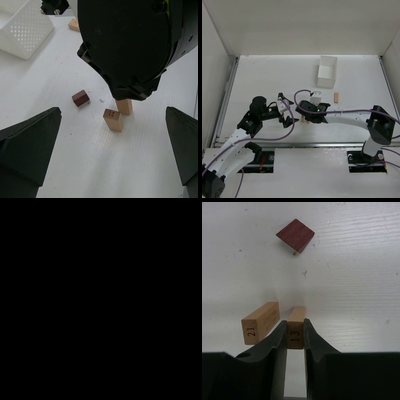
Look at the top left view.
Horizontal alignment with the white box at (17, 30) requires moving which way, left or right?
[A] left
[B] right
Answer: [A] left
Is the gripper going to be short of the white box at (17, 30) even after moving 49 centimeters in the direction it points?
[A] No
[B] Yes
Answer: [A] No
